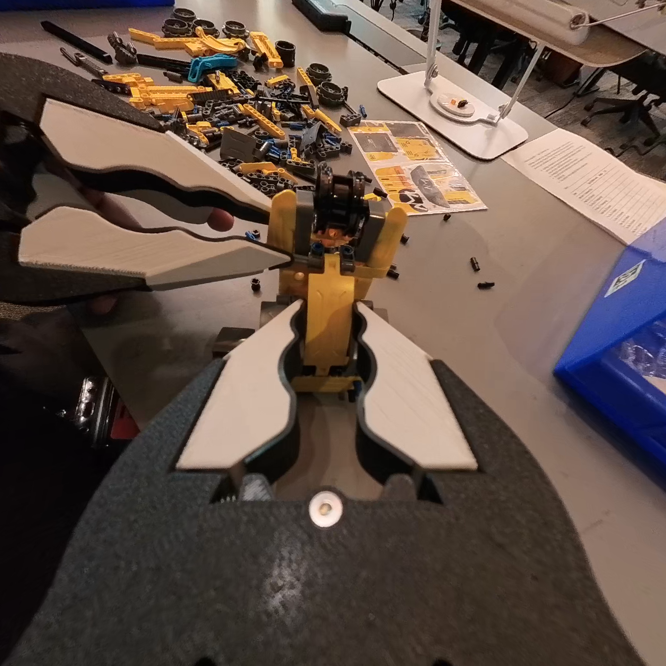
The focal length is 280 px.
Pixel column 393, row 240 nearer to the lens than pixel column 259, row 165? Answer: Yes
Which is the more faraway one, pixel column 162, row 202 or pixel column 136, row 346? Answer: Pixel column 136, row 346
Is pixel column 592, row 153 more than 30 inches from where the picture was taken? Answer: No
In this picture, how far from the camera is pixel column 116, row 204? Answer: Around 6.3 inches
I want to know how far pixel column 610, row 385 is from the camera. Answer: Around 7.7 inches
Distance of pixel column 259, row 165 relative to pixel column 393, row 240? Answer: Around 8.6 inches
